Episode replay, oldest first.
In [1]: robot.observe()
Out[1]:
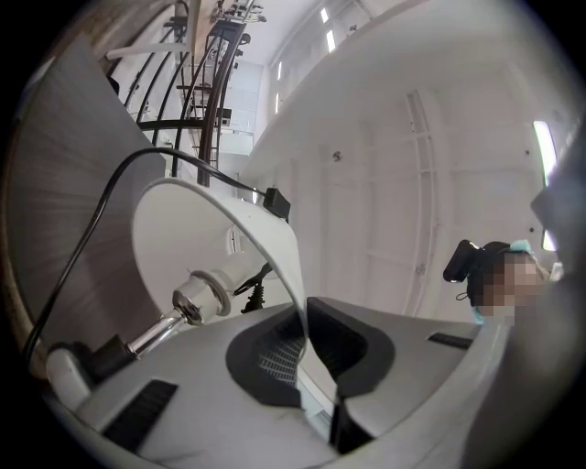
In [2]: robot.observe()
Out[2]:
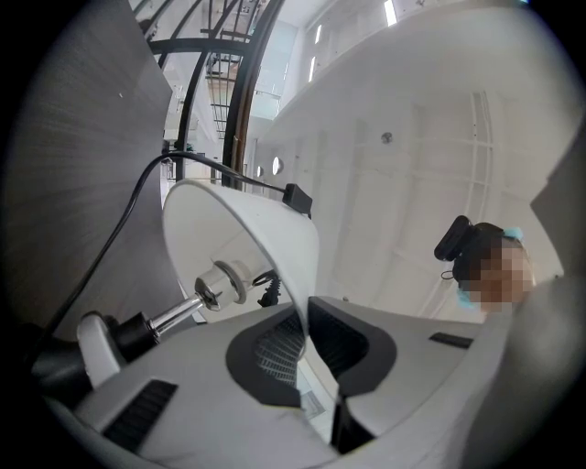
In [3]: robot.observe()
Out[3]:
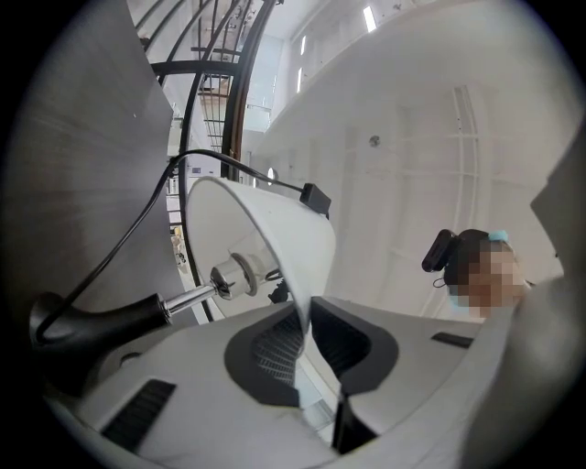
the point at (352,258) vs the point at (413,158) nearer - the point at (413,158)
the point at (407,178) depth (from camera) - 1.97 m
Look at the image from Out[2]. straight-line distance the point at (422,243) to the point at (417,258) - 0.30 m
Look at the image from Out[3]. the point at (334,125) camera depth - 2.67 m
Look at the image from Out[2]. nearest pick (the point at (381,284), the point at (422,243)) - the point at (422,243)
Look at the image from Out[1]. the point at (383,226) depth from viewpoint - 2.37 m
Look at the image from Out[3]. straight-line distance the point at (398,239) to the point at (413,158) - 1.53 m
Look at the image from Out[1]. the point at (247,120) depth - 5.33 m
